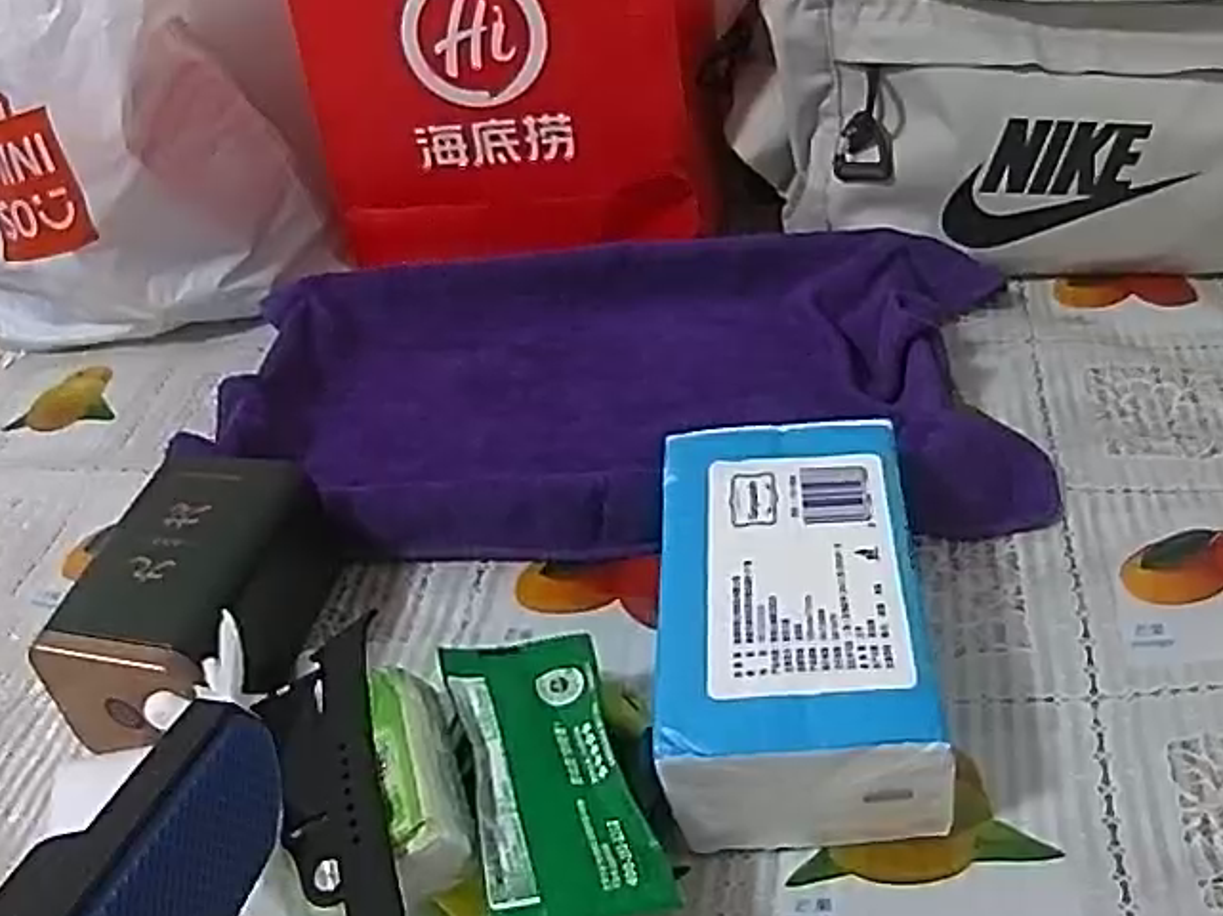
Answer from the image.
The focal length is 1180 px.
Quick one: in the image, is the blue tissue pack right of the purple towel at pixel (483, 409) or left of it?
right
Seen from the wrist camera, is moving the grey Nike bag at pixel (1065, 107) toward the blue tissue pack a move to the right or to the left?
left
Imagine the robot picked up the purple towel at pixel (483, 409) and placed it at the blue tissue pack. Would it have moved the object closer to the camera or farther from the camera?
closer
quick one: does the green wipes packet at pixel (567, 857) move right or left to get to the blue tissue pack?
right
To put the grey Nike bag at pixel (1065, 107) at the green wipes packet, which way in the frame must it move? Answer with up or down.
down
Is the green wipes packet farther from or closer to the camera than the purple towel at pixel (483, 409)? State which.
closer
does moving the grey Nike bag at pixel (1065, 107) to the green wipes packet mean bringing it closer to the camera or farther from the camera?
closer
